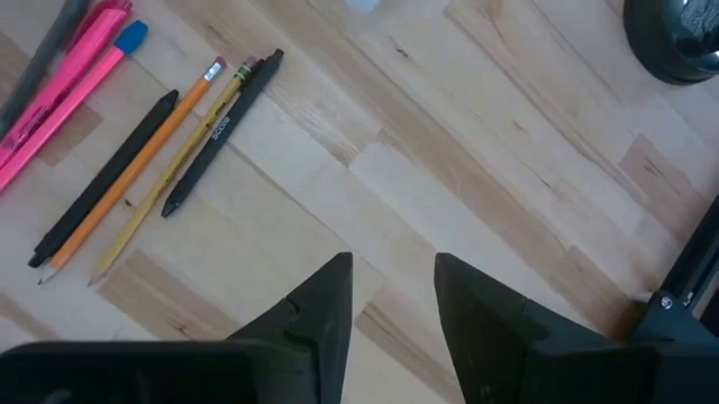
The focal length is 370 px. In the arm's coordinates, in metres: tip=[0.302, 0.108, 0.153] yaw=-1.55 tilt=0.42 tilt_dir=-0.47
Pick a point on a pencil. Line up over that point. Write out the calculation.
Pencil: pixel (138, 167)
Going straight down, the gripper lands at: (328, 230)
Offset right in the image ≈ -0.131 m
Offset up in the image ≈ 0.044 m
Image right, in the arm's axes = (cos(yaw), sin(yaw)) = (cos(-1.55), sin(-1.55)) = (0.021, -1.000)
Image up, in the arm's axes = (-sin(yaw), cos(yaw)) = (1.000, 0.021)
Move = offset right × image right + offset up × image up = -0.131 × (0.021, -1.000) + 0.044 × (1.000, 0.021) = (0.041, 0.132) m
New position = tip + move = (0.302, 0.108) + (0.041, 0.132) = (0.343, 0.240) m
Distance to move = √(0.041² + 0.132²) = 0.138 m
Already lined up (within 0.02 m)? 0.138 ≥ 0.02, so no
